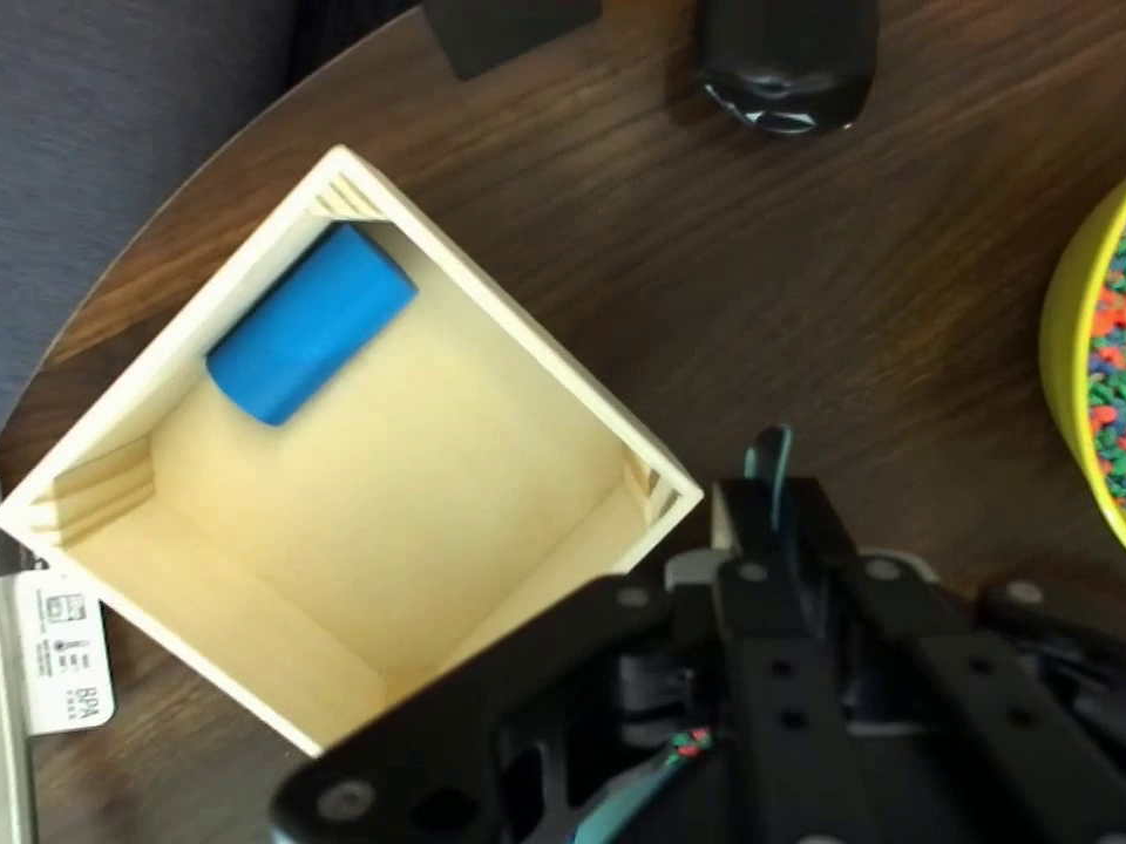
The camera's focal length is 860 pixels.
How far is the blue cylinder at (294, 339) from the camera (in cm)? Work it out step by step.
Physical span ≈ 7.0 cm
Edge pixels: (232, 402), (383, 251)
Apparent span = sqrt((383 - 232)^2 + (402 - 251)^2) = 214 px
Distance = focal length * physical span / apparent span = 860 * 7.0 / 214 = 28.1 cm
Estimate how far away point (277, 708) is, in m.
0.264
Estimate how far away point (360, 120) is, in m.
0.275
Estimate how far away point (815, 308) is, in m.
0.304
